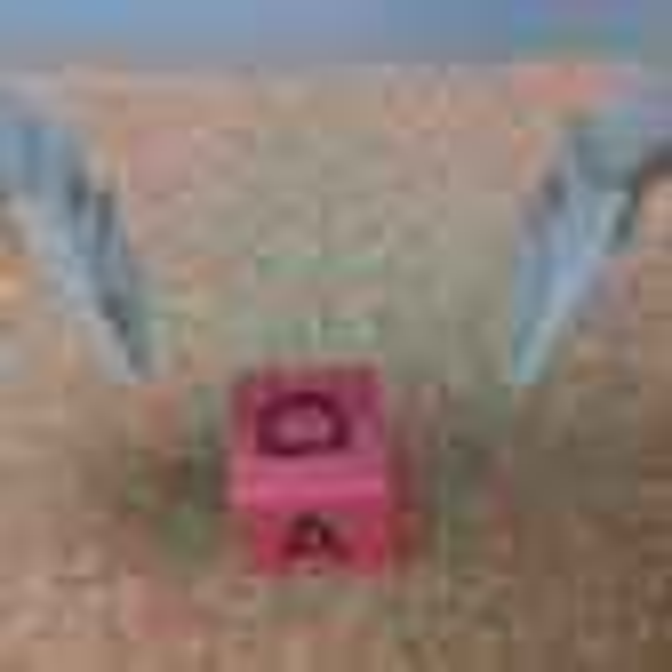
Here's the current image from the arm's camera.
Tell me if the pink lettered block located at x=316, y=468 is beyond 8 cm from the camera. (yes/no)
yes

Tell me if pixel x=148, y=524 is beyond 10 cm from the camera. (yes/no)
yes

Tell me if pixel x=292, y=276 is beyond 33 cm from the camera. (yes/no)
no

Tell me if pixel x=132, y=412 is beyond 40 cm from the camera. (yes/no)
no

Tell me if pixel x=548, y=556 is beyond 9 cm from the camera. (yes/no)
yes

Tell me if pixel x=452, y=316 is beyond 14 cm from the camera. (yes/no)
yes

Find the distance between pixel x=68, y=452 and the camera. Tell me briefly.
Maybe 22.4 cm.

